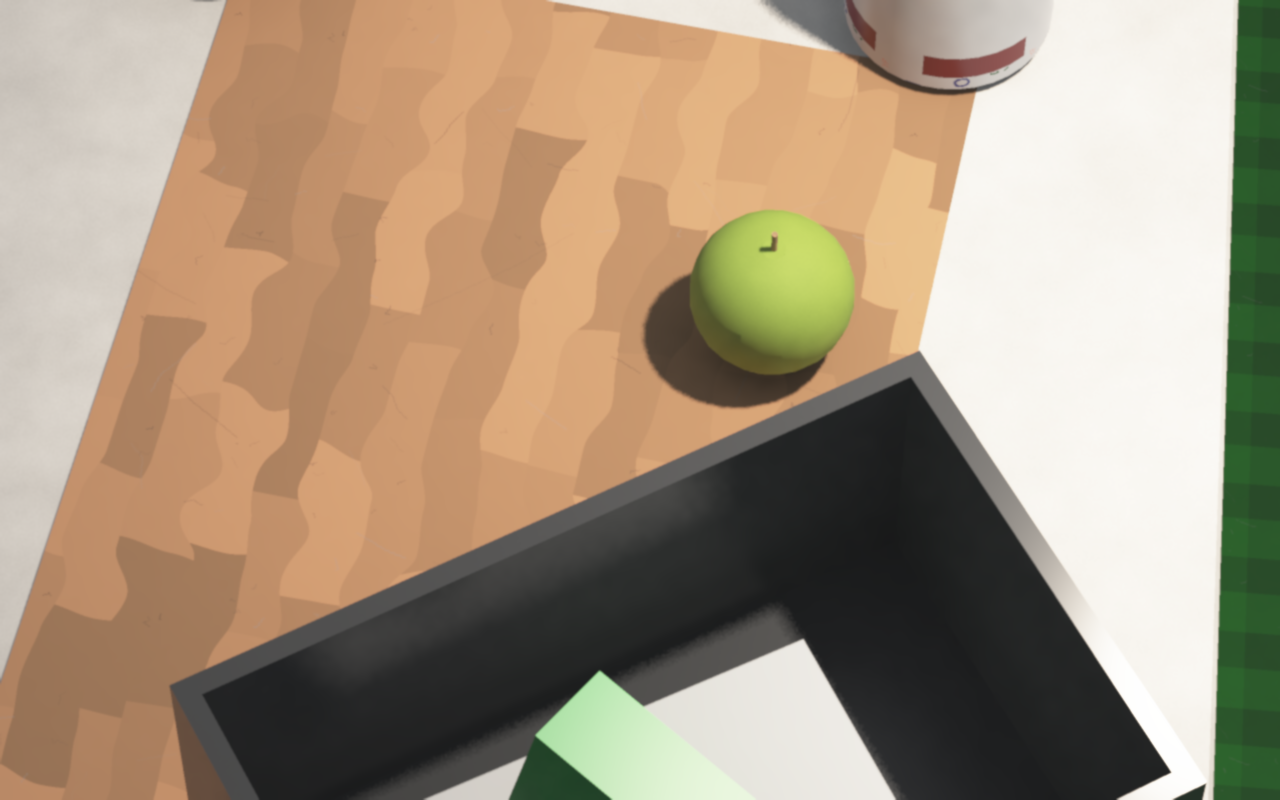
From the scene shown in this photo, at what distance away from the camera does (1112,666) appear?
1666mm

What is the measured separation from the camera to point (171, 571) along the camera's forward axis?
1.82 meters

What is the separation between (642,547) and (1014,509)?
0.450ft

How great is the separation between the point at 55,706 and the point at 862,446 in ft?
1.05

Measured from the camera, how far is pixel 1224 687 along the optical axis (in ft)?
8.71

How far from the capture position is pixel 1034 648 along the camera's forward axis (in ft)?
5.67

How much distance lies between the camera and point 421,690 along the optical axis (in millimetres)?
1736

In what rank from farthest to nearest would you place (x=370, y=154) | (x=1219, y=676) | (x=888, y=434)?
1. (x=1219, y=676)
2. (x=370, y=154)
3. (x=888, y=434)

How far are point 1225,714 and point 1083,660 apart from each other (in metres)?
0.98

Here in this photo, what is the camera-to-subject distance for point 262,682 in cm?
167.3

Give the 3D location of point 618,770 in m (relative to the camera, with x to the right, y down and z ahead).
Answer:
(-0.007, 0.129, 1.666)

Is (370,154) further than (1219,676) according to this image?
No

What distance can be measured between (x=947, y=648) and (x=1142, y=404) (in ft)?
0.45

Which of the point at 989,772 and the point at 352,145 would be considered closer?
the point at 989,772

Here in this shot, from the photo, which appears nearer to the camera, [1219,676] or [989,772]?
[989,772]

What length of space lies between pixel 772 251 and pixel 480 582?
0.702ft

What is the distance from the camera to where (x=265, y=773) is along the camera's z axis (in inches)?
68.00

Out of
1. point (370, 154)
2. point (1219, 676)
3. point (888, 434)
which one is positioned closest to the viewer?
point (888, 434)

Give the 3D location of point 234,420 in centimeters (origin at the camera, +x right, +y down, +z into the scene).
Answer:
(-15.8, 0.8, 186.1)

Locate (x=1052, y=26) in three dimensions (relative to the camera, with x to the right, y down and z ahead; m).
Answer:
(0.170, -0.154, 1.967)

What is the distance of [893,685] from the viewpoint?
1796 millimetres

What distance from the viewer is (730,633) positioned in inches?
71.15

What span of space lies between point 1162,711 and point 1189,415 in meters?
0.13
